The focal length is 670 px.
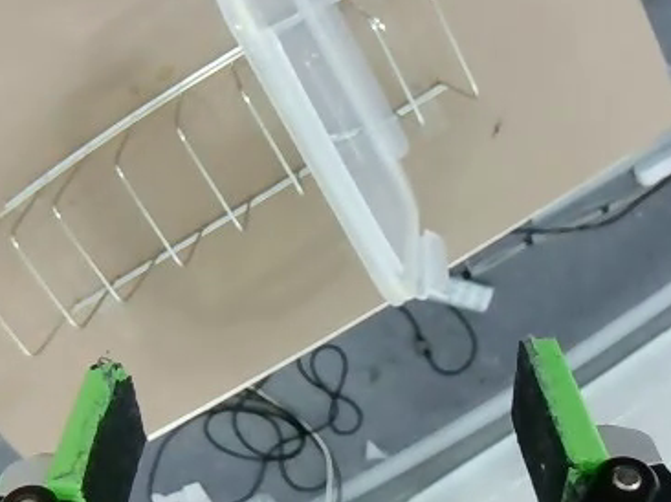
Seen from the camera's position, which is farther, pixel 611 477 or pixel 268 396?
pixel 268 396

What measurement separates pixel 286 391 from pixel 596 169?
3.927 ft

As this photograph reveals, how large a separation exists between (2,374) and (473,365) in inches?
48.23

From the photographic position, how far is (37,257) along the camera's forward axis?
436 millimetres

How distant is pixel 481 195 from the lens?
440 millimetres

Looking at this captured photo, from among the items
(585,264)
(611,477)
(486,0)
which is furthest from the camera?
(585,264)

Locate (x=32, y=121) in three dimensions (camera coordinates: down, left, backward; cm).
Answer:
(-8.4, 20.3, -40.6)

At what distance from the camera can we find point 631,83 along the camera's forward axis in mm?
420

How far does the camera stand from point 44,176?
41.8cm

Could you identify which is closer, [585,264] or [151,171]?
[151,171]

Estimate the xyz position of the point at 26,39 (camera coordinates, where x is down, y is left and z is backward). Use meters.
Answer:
(-0.137, 0.204, -0.389)

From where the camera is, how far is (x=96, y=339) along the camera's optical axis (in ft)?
1.500

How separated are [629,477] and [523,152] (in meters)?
0.364

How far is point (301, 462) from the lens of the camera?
161.5cm

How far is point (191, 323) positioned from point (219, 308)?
23mm

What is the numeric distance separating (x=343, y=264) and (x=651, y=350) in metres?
1.440

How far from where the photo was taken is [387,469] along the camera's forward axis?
1.595 metres

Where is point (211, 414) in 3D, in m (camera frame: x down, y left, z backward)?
(0.392, 0.294, -1.535)

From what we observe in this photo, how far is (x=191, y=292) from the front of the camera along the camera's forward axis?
0.450m

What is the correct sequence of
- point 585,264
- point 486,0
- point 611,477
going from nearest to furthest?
point 611,477
point 486,0
point 585,264

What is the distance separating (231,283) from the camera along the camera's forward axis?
1.478 ft

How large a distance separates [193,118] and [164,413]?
220 millimetres

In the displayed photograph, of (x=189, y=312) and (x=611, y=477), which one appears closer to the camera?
(x=611, y=477)
